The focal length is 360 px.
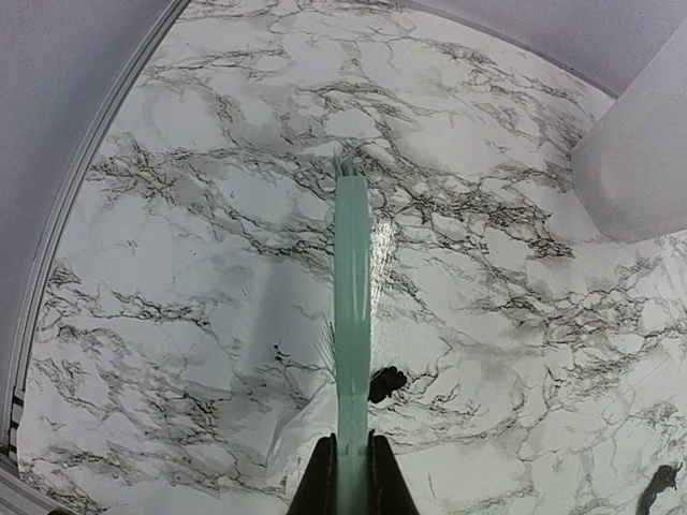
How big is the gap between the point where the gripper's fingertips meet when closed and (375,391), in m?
0.205

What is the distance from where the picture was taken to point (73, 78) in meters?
0.292

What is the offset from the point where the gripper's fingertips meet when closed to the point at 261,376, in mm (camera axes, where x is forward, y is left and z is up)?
(199, 77, -42)

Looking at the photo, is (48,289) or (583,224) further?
(583,224)

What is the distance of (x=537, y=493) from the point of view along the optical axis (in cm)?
29.7

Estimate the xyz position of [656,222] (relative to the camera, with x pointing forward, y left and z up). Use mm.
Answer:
(302, -340, 47)

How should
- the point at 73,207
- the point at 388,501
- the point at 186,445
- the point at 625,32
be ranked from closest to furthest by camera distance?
the point at 388,501, the point at 186,445, the point at 73,207, the point at 625,32

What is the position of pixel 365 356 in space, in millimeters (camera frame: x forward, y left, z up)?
(93, -4, -24)

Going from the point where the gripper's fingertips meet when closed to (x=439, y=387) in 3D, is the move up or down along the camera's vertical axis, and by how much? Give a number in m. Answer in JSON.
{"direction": "down", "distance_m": 0.059}

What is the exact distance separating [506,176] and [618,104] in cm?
16.5

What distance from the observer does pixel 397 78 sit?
1.262ft

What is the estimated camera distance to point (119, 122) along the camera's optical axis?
32.6cm

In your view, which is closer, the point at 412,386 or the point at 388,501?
the point at 388,501

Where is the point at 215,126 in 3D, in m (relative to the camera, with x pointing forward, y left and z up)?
(0.339, 0.140, 0.143)

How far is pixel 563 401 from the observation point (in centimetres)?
32.4

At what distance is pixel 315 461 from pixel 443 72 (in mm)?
449

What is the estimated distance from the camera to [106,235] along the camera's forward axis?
0.978 ft

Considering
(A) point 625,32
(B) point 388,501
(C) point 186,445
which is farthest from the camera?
(A) point 625,32

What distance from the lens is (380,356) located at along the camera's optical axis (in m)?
0.310

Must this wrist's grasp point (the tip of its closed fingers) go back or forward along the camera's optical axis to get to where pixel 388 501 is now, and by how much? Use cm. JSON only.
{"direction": "back", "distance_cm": 3.1}

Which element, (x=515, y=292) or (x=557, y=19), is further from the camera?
(x=557, y=19)

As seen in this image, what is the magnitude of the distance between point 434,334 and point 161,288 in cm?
25.2

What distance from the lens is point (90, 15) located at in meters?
0.276

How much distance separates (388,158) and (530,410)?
0.297 metres

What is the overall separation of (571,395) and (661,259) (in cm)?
27.0

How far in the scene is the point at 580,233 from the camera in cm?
37.5

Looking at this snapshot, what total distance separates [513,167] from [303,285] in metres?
0.272
